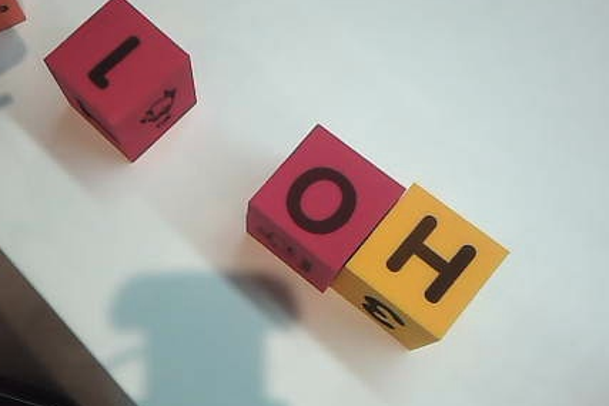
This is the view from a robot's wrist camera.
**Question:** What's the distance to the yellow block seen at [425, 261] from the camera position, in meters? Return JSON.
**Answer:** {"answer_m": 0.278}

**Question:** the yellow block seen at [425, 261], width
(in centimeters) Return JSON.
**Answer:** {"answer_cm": 4.8}

